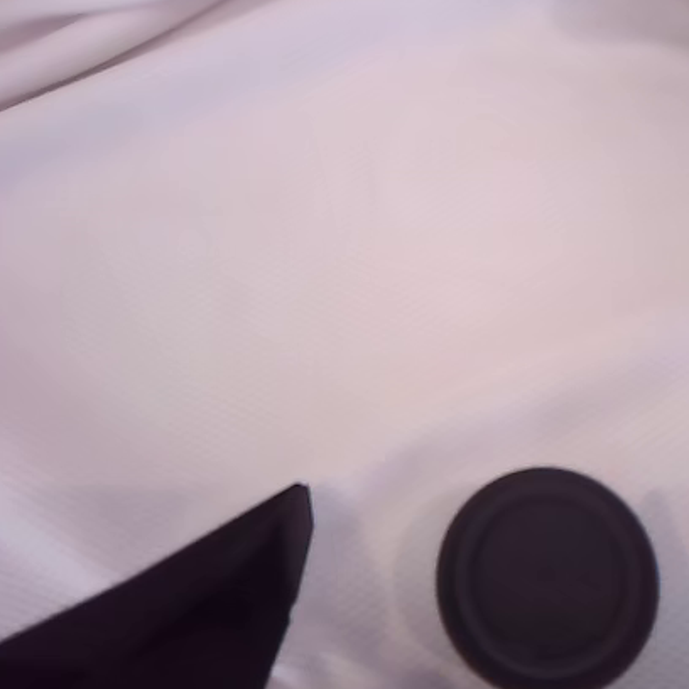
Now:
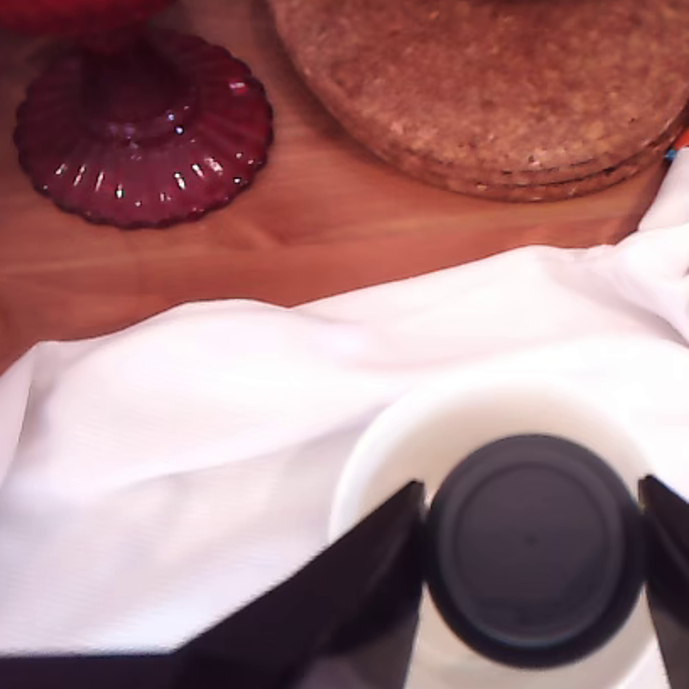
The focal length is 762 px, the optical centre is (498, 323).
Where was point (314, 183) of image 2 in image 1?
out of view
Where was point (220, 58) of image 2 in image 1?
out of view
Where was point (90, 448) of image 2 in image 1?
out of view
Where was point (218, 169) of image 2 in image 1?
out of view
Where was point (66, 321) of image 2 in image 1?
out of view
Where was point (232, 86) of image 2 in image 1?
out of view
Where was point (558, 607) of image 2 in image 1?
moved
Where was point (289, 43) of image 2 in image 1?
out of view
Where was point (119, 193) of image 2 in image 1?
out of view
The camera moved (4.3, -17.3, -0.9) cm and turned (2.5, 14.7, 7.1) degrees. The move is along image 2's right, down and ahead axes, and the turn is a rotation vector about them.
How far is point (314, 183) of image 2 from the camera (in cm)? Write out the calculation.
Match in image 1: out of view, so can't triangulate
Depth by eye ~ 30.7 cm
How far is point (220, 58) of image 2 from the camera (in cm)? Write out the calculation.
Match in image 1: out of view, so can't triangulate
Depth by eye ~ 31.4 cm
